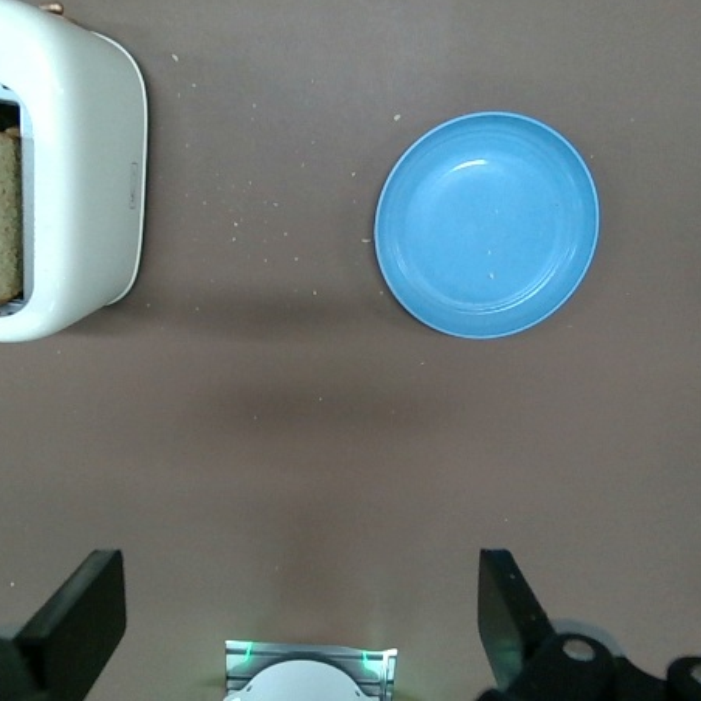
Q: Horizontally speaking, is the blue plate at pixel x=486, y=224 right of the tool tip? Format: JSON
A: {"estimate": true}
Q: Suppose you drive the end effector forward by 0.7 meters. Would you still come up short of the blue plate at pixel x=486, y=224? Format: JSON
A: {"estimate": false}
